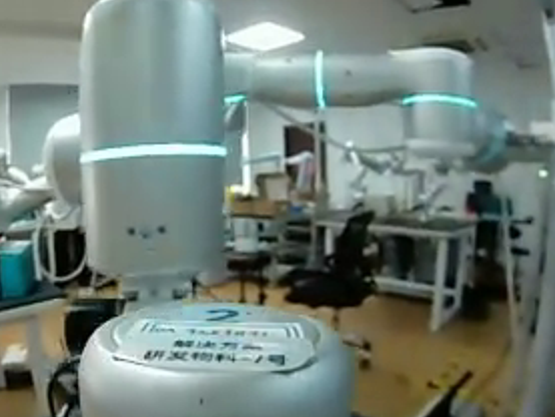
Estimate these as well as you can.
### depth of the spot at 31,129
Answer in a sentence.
It's 431cm away.

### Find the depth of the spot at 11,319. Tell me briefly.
Somewhere near 112cm.

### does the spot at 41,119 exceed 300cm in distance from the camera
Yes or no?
yes

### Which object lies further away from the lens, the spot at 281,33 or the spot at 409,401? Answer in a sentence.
It's the spot at 281,33.

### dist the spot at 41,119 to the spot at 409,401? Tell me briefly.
Looks like 472cm.

